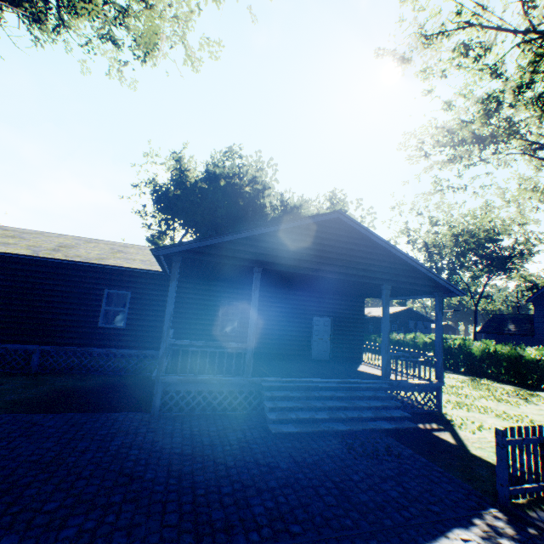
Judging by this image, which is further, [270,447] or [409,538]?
[270,447]

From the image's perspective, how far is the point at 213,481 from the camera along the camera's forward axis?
478 centimetres

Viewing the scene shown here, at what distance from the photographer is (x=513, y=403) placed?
1223cm

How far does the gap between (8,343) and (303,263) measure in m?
11.8

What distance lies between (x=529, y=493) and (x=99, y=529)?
23.4ft

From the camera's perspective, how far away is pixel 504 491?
15.5 feet

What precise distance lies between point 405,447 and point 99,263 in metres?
11.9

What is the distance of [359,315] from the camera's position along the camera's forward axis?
15383 millimetres

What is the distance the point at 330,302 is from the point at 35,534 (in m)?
13.2

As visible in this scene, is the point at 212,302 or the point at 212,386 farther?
the point at 212,302

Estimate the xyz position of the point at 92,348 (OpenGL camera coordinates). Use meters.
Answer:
(-7.49, -3.17, -11.33)

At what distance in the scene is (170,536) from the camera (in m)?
3.54

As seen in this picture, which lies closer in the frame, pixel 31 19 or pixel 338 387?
pixel 338 387

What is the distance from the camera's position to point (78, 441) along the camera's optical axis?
576 cm

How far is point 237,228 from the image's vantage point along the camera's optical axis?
144ft

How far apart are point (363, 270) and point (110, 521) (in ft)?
29.6

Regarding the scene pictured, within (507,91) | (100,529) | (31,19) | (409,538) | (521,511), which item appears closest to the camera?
(100,529)

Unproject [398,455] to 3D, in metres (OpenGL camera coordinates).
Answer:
(2.96, -4.29, -6.38)

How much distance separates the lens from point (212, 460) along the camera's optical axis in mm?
5469

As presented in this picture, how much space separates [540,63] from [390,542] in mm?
19901

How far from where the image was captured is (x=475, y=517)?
14.5 feet

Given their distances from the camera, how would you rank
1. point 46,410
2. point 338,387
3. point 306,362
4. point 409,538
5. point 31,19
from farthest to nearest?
point 31,19 → point 306,362 → point 338,387 → point 46,410 → point 409,538

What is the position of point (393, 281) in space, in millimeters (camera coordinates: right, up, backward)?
(4610, -369, -10281)
